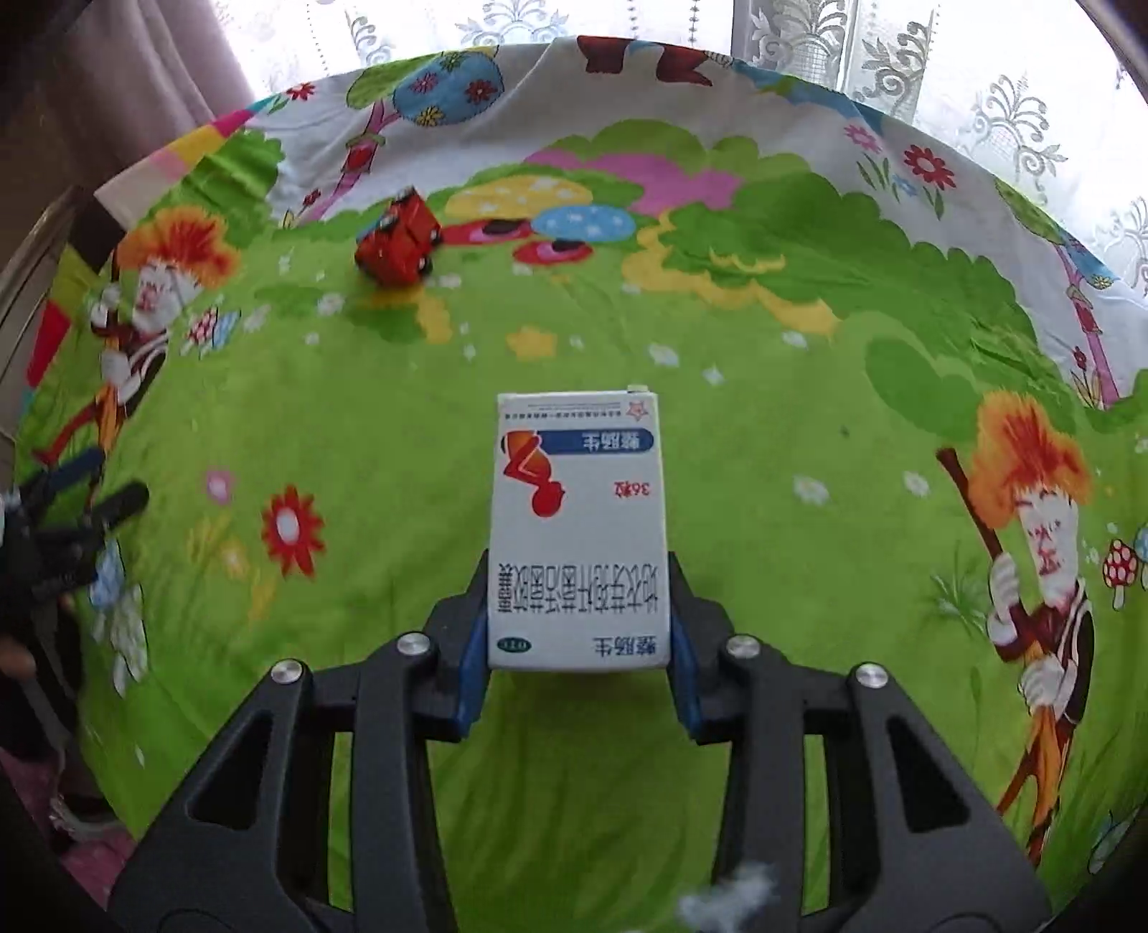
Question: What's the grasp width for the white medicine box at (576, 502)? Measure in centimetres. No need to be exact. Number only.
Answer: 4

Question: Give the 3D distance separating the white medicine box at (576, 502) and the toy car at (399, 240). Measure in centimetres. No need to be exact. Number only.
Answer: 17

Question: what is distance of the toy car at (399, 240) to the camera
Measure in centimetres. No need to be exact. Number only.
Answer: 18

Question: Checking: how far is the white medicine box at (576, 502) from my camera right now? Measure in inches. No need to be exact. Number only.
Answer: 4

